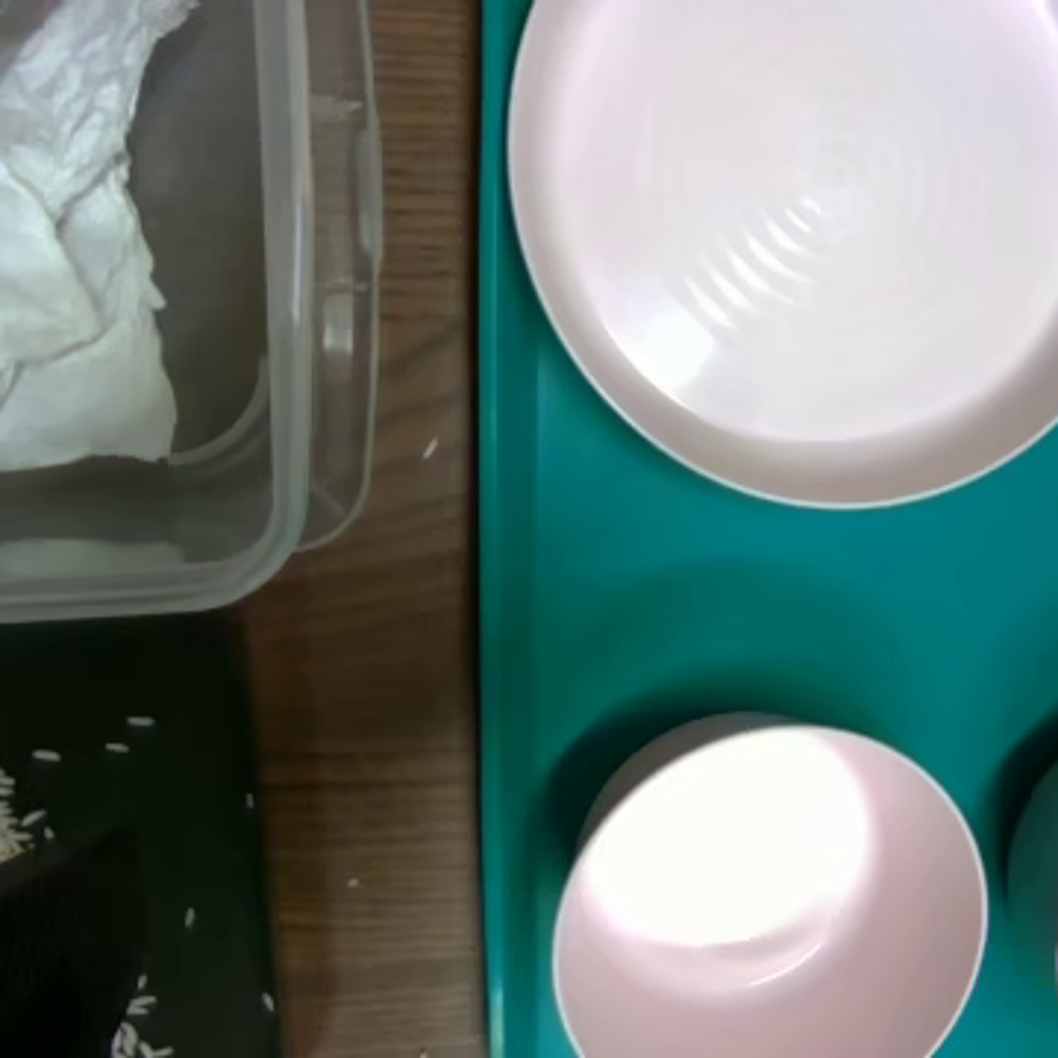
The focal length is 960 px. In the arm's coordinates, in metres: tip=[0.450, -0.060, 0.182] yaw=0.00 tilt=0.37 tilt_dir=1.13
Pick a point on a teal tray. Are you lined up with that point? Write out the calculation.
Teal tray: at (1009, 612)
Where the gripper would land: (500, 574)
Offset right in the image ~ 0.161 m
Offset up in the image ~ -0.016 m
Image right, in the arm's axes = (cos(yaw), sin(yaw)) = (cos(0.00), sin(0.00)) = (1.000, 0.000)
Image up, in the arm's axes = (-sin(yaw), cos(yaw)) = (0.000, 1.000)
Move = offset right * image right + offset up * image up = 0.161 * (1.000, 0.000) + (-0.016) * (0.000, 1.000) = (0.161, -0.016) m
Goal = tip + move = (0.450, -0.060) + (0.161, -0.016) = (0.611, -0.076) m
Length of the move = sqrt(0.161**2 + (-0.016)**2) = 0.162 m
Lined up (within 0.02 m)? 0.162 >= 0.02, so no
